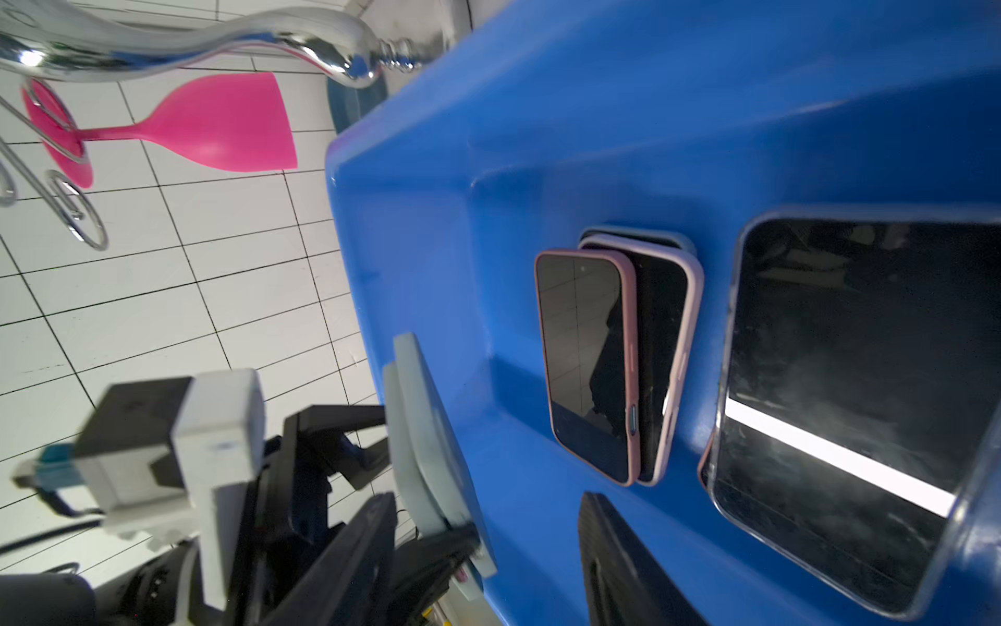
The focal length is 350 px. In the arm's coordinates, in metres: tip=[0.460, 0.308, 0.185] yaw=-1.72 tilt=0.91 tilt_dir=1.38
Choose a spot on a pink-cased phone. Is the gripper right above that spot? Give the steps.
Pink-cased phone: at (627, 275)
Where the gripper would land: (705, 355)
Gap right in the image ~ -0.046 m
Gap up in the image ~ 0.025 m
Image right, in the arm's axes = (cos(yaw), sin(yaw)) = (cos(-1.72), sin(-1.72)) = (-0.149, -0.989)
Image up, in the arm's axes = (-sin(yaw), cos(yaw)) = (0.989, -0.149)
Move = gap right * image right + gap up * image up = -0.046 * (-0.149, -0.989) + 0.025 * (0.989, -0.149) = (0.032, 0.042) m
Target = tip + move = (0.460, 0.308) + (0.032, 0.042) = (0.492, 0.350) m
Distance to move = sqrt(0.032**2 + 0.042**2) = 0.053 m
Lined up (within 0.02 m)? 0.053 >= 0.02, so no
